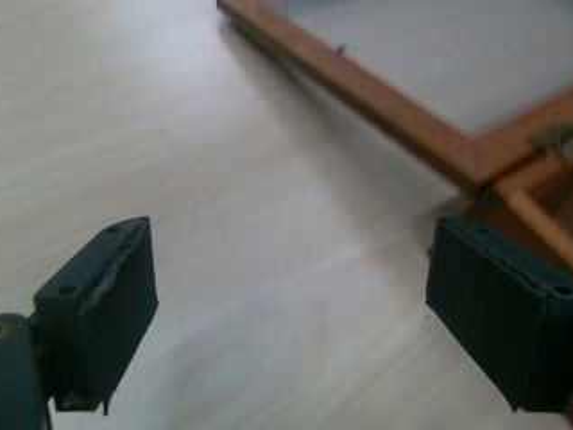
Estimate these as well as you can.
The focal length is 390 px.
The brass hinge seen at (568, 138) appears at a camera distance of 152 mm.
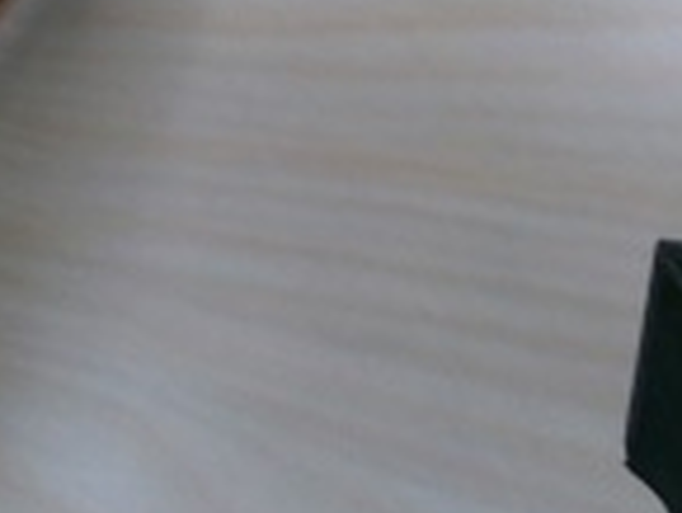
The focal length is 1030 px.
The spot at pixel (646, 82) appears at a camera distance of 195 mm.
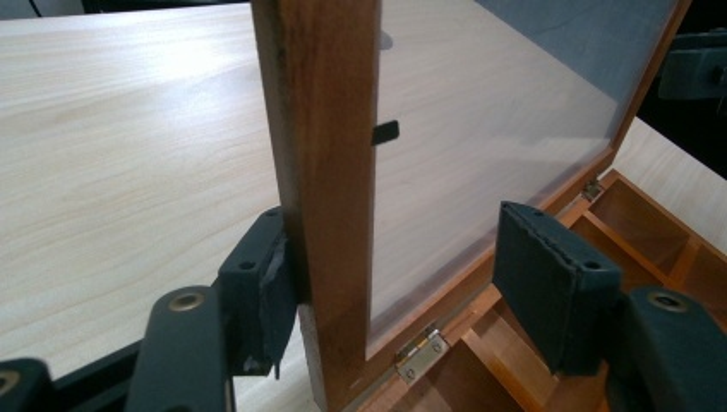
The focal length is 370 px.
The lid seen at (326, 172) appears at a camera distance of 70 mm.
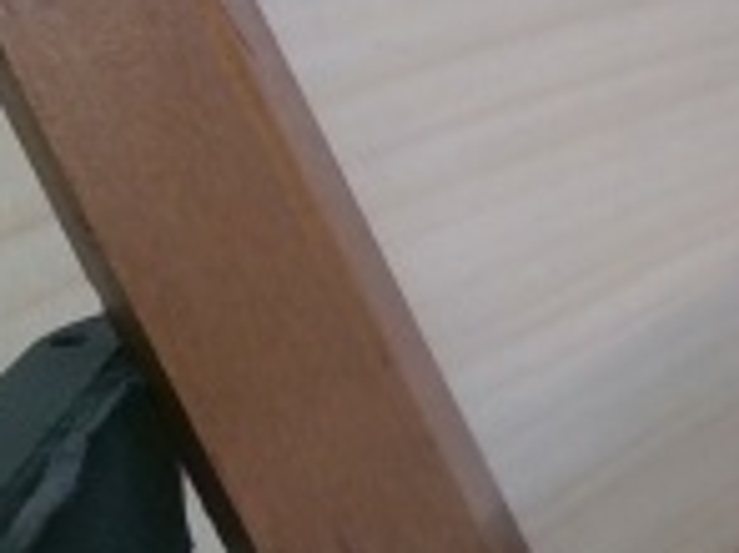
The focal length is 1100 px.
The spot at pixel (575, 314) appears at a camera distance of 183 mm.
